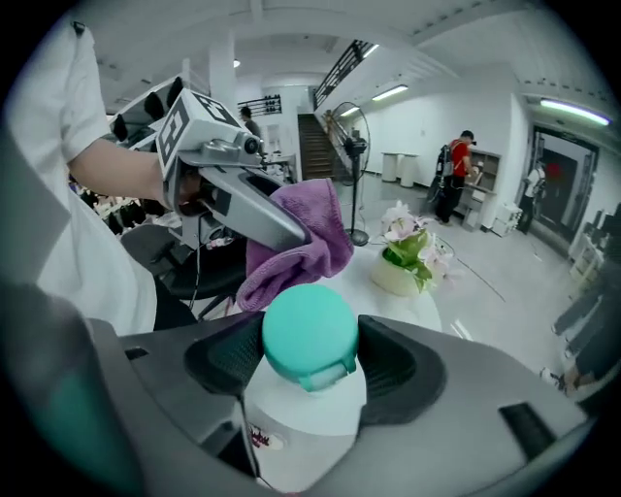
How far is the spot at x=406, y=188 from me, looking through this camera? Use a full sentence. From the lens, the spot at x=406, y=188 is about 3036 millimeters away.
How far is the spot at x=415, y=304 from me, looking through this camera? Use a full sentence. From the lens, the spot at x=415, y=304 is about 296 millimeters away.
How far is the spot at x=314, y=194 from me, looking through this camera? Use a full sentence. From the lens, the spot at x=314, y=194 is about 122 millimeters away.
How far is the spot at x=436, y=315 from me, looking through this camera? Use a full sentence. From the lens, the spot at x=436, y=315 is about 258 millimeters away.
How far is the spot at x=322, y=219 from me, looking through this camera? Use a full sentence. From the lens, the spot at x=322, y=219 is about 114 millimeters away.
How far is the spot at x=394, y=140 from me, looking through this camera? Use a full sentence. From the lens, the spot at x=394, y=140 is about 3005 millimeters away.
